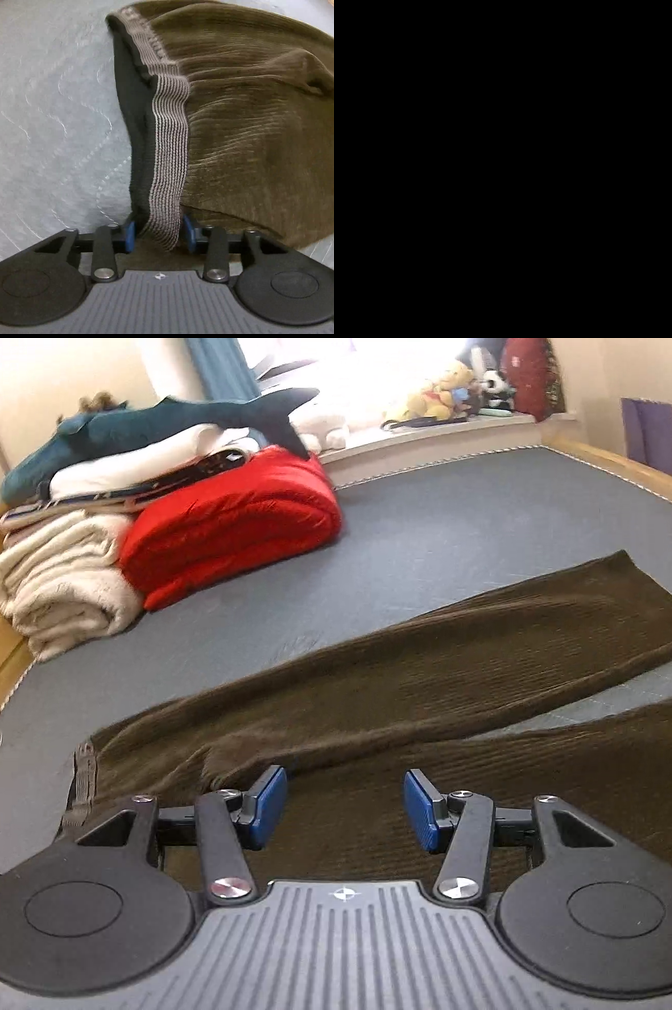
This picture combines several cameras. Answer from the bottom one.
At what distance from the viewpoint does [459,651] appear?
42.4 cm

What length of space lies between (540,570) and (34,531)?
4.521ft

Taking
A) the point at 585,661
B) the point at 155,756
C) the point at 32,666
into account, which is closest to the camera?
the point at 585,661

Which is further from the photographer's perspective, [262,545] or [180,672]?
[262,545]

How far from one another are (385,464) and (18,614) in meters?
1.405

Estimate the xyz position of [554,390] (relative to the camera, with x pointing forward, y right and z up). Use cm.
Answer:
(105.0, 85.3, 113.7)

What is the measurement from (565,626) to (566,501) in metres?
0.559

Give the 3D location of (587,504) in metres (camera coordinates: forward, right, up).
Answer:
(0.724, 0.596, 0.413)

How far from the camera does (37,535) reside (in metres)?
0.901

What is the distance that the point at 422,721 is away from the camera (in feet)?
1.212

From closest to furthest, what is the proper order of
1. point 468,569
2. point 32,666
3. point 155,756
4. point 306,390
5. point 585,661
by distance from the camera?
point 585,661, point 155,756, point 468,569, point 306,390, point 32,666

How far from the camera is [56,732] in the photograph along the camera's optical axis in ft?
2.277

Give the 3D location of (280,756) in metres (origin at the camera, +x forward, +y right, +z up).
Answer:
(0.386, -0.056, -0.084)

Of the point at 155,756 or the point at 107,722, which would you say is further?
the point at 107,722

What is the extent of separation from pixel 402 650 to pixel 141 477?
0.922 meters

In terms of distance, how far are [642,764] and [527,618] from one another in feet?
0.769

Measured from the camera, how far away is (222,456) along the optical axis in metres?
0.898

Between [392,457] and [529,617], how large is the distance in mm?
1108

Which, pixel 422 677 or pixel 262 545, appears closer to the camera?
pixel 422 677

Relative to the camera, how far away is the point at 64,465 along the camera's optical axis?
0.913 metres

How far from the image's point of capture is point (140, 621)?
3.250 ft

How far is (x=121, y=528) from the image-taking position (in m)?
0.937

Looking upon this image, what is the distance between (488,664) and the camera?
39.7 centimetres
